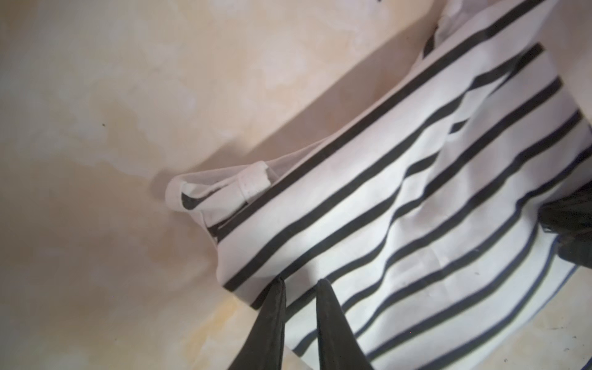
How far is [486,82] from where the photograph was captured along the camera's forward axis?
98 millimetres

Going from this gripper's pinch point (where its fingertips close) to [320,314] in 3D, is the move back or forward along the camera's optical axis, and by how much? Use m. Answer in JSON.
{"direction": "back", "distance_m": 0.021}

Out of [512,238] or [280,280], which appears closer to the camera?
[280,280]

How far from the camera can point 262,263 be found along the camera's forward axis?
0.294ft

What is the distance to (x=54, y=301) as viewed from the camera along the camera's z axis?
9.4cm

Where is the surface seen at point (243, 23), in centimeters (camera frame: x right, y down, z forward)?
(-2.5, -6.6, 9.5)

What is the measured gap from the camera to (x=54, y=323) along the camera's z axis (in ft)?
0.315

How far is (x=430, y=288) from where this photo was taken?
11.3cm

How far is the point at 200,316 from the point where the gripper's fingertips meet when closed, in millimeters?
58

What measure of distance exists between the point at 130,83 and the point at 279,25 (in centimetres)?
7.0

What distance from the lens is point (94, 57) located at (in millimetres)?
84

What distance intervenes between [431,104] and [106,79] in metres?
0.139

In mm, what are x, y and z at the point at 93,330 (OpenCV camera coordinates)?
(-99, 69, 100)

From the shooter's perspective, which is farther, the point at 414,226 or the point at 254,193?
the point at 414,226

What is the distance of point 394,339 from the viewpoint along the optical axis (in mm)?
115

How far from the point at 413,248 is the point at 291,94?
0.101m

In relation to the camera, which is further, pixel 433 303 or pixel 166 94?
pixel 433 303

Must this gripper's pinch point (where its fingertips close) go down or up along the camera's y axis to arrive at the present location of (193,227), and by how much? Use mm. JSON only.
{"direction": "up", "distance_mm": 28}

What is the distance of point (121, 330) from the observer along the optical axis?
0.340ft

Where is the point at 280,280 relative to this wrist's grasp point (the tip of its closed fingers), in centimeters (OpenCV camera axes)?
(-0.7, -0.9, -0.3)

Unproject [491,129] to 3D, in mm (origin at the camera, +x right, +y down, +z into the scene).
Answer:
(100, -23, 107)

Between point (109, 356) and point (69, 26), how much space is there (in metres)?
0.141

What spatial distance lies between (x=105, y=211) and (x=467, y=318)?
0.189 metres

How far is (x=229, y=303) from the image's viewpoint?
0.377 feet

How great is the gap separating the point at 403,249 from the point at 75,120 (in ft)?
0.540
